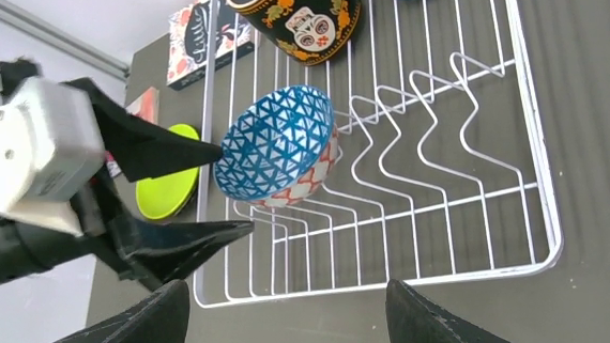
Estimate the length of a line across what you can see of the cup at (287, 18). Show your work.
Physical size ≈ 12.9 cm
Endpoints: (246, 18), (362, 18)
Size in the image = 362 - 246 = 116 px
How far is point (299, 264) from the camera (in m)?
0.472
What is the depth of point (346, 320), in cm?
42.2
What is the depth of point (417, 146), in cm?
40.5
